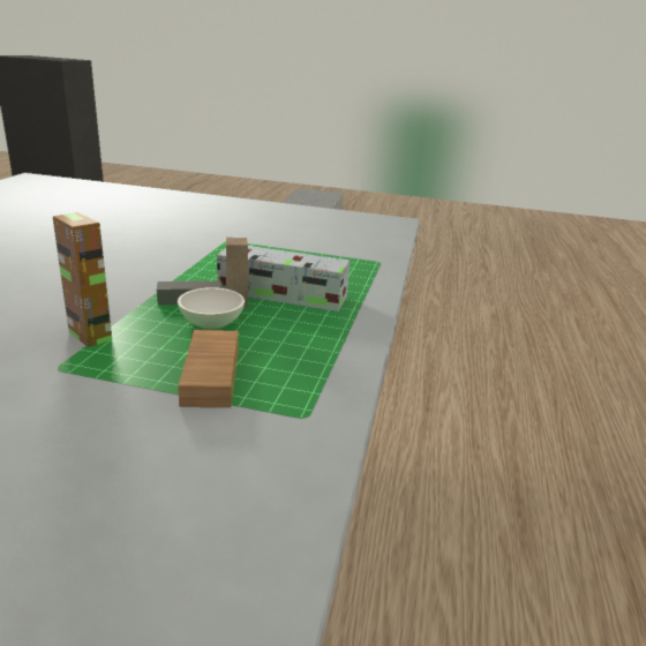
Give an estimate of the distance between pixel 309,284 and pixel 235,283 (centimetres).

10.5

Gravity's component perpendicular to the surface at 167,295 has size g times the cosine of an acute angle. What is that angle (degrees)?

89

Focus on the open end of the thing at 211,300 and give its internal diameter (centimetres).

8.1

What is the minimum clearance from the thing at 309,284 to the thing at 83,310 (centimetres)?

19.3

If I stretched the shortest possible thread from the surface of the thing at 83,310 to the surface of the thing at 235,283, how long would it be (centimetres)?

16.8

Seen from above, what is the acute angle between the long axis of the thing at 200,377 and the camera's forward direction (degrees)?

6

